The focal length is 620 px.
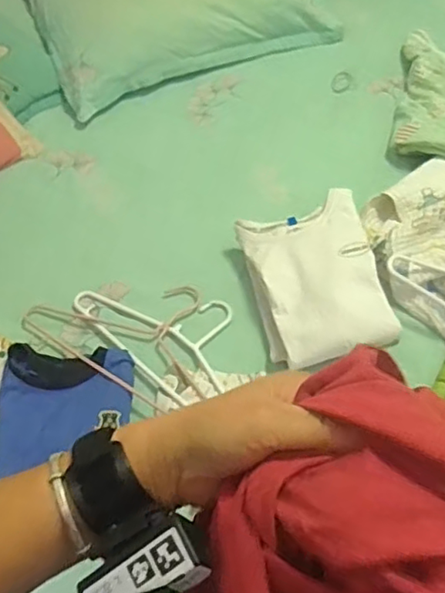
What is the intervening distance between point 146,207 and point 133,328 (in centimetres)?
24.0

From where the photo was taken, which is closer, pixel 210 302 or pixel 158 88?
pixel 210 302

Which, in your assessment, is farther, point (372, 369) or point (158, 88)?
point (158, 88)

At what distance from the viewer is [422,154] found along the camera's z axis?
1128 mm

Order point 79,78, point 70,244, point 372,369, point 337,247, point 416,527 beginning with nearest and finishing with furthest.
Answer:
point 416,527 → point 372,369 → point 337,247 → point 70,244 → point 79,78

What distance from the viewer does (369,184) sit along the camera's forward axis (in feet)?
3.74

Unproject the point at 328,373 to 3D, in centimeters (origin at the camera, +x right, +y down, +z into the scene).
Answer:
(5.9, 4.3, 34.1)

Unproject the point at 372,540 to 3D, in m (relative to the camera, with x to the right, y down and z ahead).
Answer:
(0.066, 0.107, 0.270)

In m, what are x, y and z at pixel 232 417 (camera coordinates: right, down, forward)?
(0.005, 0.063, 0.324)

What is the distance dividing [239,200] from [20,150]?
0.42m

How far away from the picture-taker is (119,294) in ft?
3.37

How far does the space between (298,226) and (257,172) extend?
0.637 ft

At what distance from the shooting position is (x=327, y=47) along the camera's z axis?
51.17 inches

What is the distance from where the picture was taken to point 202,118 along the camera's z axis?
121.6 centimetres

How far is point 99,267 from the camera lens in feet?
3.48

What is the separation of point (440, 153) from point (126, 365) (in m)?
0.67

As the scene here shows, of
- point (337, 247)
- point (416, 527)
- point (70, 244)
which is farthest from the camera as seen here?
point (70, 244)

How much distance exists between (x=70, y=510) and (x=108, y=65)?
3.488ft

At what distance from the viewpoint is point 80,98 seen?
3.939ft

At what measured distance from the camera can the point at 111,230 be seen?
3.578ft

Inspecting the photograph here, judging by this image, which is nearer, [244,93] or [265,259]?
[265,259]

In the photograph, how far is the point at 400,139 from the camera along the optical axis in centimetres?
113.1

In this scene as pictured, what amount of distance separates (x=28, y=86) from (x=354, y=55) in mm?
664
